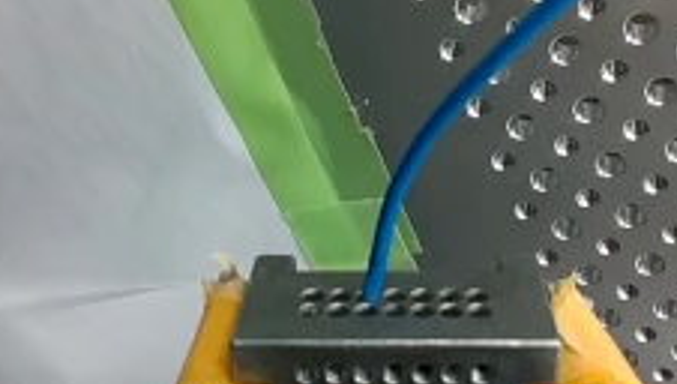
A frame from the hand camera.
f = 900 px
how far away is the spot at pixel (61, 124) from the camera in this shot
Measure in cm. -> Around 32.6 cm.
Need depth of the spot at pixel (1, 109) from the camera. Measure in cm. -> I'd say 33.1 cm.
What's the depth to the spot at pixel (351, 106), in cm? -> Roughly 27.5 cm from the viewpoint.
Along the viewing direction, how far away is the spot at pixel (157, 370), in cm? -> I'd say 40.8 cm.
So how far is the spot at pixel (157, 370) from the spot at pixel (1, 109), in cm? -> About 13.9 cm.
